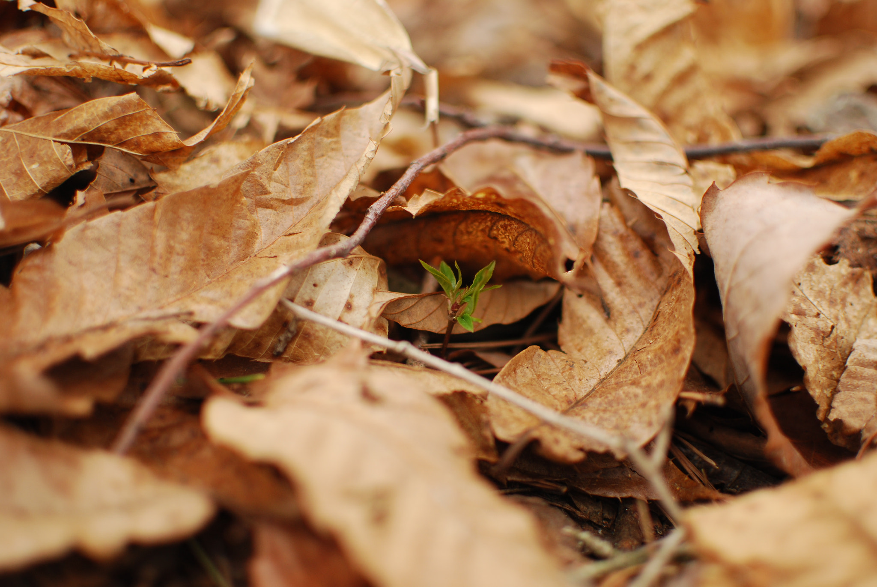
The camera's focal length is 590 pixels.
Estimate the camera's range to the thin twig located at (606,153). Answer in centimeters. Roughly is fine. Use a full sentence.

The distance from the camera to the thin twig located at (606,153) is 21 cm.

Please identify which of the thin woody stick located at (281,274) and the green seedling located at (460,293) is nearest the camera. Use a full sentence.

Between the green seedling located at (460,293) and the thin woody stick located at (281,274), the nearer to the camera turns out to be the thin woody stick.

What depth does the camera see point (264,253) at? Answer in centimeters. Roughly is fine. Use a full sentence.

From the viewpoint of this photo, point (264,253) is 15 cm away.

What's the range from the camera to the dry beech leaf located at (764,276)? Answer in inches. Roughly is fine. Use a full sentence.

The z-distance from the camera to the dry beech leaf located at (764,276) is 5 in.

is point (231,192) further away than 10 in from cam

nope

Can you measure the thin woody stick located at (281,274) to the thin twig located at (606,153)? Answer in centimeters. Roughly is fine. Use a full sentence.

The distance of the thin woody stick located at (281,274) from the thin twig located at (606,153) is about 13 cm.

